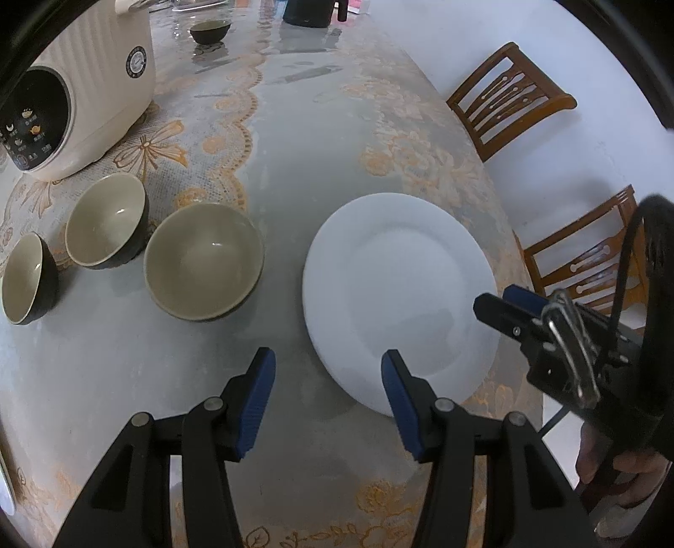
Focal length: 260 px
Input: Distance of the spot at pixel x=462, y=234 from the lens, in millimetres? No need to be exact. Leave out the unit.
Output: 178
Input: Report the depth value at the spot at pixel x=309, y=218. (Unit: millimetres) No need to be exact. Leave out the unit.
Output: 164
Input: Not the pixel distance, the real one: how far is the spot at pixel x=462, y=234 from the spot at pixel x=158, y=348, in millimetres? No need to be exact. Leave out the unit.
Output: 221
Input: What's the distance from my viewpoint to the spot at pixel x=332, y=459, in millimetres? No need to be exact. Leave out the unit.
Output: 125
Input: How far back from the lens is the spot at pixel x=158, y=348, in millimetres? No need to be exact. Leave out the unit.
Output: 119
